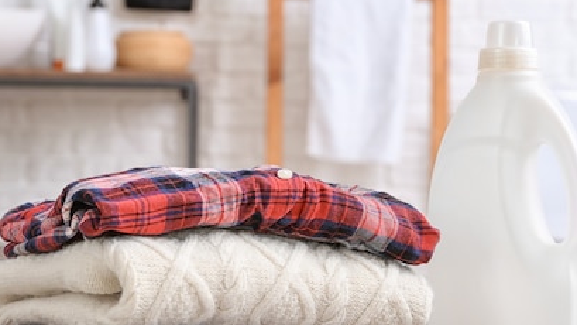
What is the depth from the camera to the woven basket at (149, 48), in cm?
294.3
